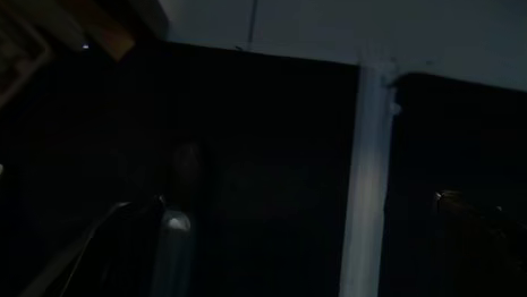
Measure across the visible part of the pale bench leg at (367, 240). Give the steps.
True span ≈ 5.4 cm
Opposite edges: (343, 238), (381, 242)
Span in the image = sqrt((381 - 343)^2 + (242 - 238)^2) = 38 px
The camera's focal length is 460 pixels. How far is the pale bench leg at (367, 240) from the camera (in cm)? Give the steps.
Depth = focal length * true span / span in the image = 460 * 5.4 / 38 = 65.4 cm
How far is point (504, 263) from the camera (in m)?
0.079
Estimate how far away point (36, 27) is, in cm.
59.8
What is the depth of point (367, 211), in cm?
65.2
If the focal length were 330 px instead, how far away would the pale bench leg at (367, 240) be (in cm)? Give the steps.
Depth = focal length * true span / span in the image = 330 * 5.4 / 38 = 46.9 cm
